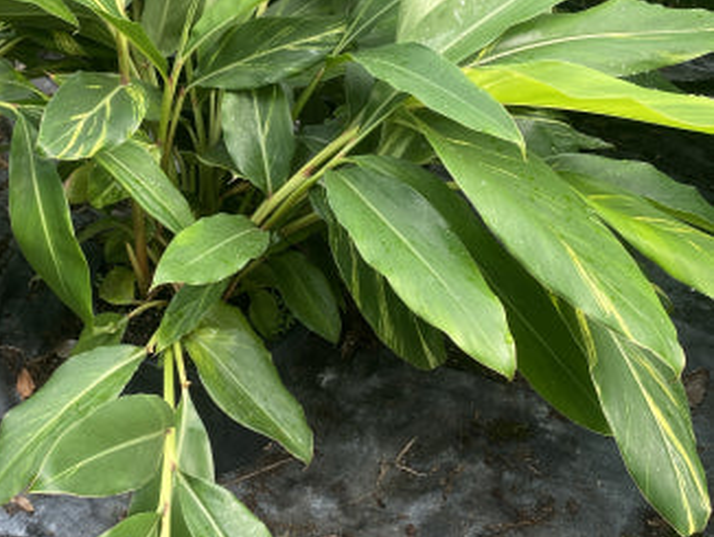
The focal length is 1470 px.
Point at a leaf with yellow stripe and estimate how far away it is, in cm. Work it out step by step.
Location: (555, 235)
Endpoints: (423, 117), (682, 358)
Size in pixels = sqrt((682 - 423)**2 + (358 - 117)**2) = 354 px
True size ~ 32.3 cm
Depth = focal length * true size / size in pixels = 1470 * 32.3 / 354 = 134.1 cm
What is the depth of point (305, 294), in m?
1.861
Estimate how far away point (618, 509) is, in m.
2.026
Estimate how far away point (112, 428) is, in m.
1.496
